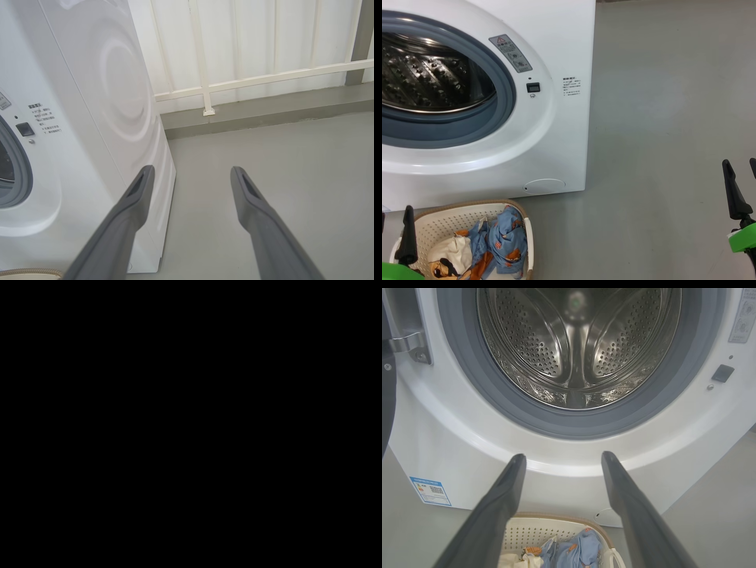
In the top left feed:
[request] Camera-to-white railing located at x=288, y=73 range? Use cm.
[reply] It's about 98 centimeters away.
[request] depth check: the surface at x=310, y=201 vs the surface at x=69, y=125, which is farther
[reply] It would be the surface at x=310, y=201.
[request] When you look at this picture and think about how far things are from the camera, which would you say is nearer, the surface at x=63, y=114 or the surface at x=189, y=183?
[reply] Closer: the surface at x=63, y=114
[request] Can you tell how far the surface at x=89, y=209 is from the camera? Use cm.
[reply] About 36 centimeters from the camera.
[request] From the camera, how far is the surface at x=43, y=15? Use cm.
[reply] Roughly 23 centimeters.
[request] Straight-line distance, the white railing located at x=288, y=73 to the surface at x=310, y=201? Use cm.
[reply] Close to 67 centimeters.
